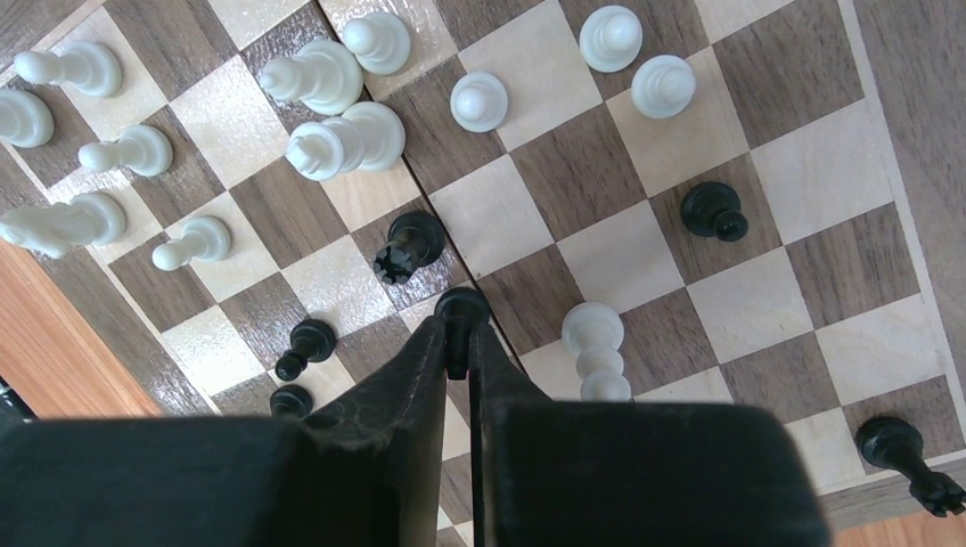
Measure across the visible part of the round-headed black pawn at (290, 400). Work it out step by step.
Actual span ~ 1.5 cm
Opposite edges: (270, 399), (312, 403)
Span in the image = sqrt((312 - 270)**2 + (403 - 399)**2) = 42 px
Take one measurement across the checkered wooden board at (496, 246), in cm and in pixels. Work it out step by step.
Actual span ~ 26.1 cm
Opposite edges: (105, 246), (921, 246)
Span in the image = 921 - 105 = 816 px
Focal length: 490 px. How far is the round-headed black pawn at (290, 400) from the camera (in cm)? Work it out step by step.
Depth = focal length * actual span / span in the image = 490 * 1.5 / 42 = 17.5 cm
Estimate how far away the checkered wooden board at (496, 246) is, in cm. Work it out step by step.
Depth = focal length * actual span / span in the image = 490 * 26.1 / 816 = 15.7 cm
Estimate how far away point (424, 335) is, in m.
0.125
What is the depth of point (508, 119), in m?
0.139
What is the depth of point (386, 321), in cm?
16.8
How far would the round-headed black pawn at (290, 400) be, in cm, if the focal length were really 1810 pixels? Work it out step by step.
Depth = focal length * actual span / span in the image = 1810 * 1.5 / 42 = 64.6 cm
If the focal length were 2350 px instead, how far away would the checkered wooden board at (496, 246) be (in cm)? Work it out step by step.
Depth = focal length * actual span / span in the image = 2350 * 26.1 / 816 = 75.2 cm
